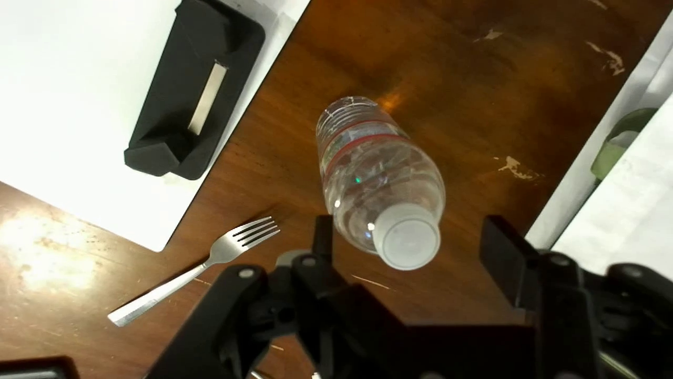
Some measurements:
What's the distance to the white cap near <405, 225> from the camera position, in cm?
16.1cm
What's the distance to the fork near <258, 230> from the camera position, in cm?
36.5cm
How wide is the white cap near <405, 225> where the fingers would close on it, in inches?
1.1in
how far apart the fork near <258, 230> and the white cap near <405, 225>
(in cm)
23.1cm
